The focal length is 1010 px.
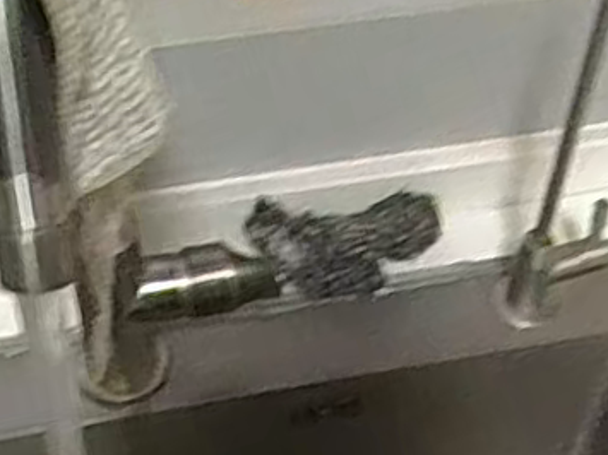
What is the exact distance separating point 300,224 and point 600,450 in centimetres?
25.3

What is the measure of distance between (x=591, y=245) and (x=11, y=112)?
0.449 m

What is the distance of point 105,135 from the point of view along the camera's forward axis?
0.982 feet

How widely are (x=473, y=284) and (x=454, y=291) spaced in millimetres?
13

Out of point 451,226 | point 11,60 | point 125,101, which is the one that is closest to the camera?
point 11,60

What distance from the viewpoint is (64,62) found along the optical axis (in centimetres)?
26.4

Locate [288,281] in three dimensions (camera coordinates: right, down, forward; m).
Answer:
(-0.010, 0.035, 0.650)

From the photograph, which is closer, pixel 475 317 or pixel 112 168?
pixel 112 168

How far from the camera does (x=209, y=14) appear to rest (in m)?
0.629

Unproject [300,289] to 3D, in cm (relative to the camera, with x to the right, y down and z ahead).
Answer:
(-0.2, 4.0, 65.1)

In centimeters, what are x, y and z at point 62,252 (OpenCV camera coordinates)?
(-6.7, 0.7, 28.0)

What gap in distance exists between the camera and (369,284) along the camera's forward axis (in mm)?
655

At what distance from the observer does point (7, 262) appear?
0.910ft

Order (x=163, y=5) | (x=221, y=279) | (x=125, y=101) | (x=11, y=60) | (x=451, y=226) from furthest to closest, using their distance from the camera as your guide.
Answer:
(x=451, y=226) > (x=163, y=5) > (x=221, y=279) > (x=125, y=101) > (x=11, y=60)

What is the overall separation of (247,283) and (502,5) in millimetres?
226

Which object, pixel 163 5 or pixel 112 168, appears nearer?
pixel 112 168

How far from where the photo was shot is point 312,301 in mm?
653

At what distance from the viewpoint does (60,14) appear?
25.5cm

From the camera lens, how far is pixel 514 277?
25.46 inches

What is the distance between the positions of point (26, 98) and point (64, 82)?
0.011 metres

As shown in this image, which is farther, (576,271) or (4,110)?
(576,271)

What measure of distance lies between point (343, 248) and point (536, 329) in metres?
0.137

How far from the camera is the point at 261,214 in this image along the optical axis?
647mm
